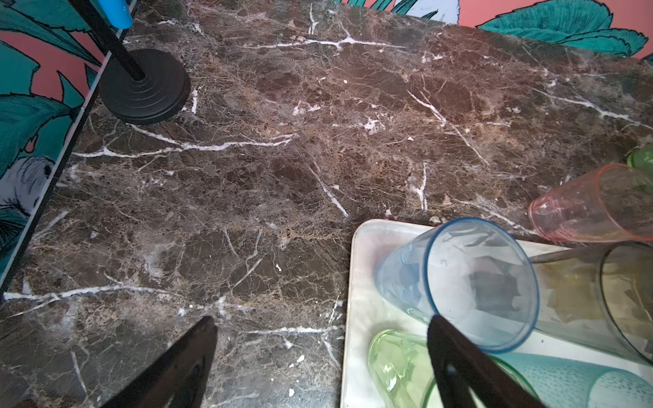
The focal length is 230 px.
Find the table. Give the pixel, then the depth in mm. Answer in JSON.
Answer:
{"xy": [247, 176], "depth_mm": 310}

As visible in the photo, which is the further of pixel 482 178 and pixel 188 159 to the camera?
pixel 482 178

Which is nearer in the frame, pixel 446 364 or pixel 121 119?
pixel 446 364

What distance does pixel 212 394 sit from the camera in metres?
0.238

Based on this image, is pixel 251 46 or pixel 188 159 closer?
pixel 188 159

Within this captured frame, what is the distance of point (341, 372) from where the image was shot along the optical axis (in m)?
0.256

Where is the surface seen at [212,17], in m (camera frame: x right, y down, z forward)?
(-0.181, -0.283, 0.384)

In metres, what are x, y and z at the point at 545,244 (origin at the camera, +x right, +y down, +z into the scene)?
(0.308, 0.060, 0.313)

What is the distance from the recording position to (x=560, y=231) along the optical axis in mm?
305

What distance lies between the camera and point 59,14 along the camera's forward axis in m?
0.317

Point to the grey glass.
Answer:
[480,282]

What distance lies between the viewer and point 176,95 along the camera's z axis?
319 millimetres

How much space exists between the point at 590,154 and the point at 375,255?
1.355ft

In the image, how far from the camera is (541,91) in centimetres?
41.2

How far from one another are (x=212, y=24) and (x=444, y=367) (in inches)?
19.46

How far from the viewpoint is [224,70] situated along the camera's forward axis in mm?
355

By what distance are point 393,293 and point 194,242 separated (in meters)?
0.234

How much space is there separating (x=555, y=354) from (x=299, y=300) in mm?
324

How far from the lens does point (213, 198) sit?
11.69 inches
